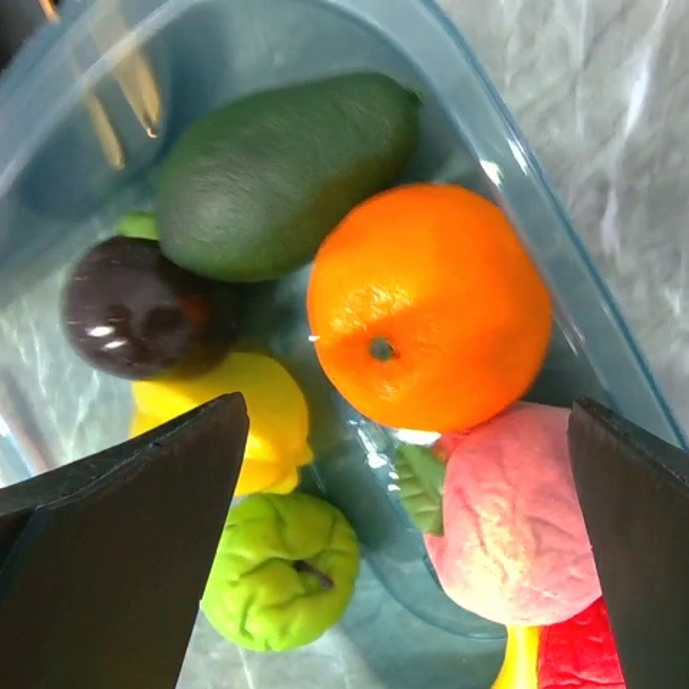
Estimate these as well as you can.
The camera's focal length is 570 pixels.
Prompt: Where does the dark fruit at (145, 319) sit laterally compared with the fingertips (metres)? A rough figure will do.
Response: The off-center distance of the dark fruit at (145, 319) from the gripper centerline is 0.10 metres to the left.

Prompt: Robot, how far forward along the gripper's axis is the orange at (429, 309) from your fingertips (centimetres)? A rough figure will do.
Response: The axial distance from the jaws to the orange at (429, 309) is 2 centimetres.

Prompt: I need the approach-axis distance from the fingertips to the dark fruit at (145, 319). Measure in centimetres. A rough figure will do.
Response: For the fingertips to be even with the dark fruit at (145, 319), the arm must advance 5 centimetres.

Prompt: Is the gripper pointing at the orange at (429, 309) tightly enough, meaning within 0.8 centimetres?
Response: no

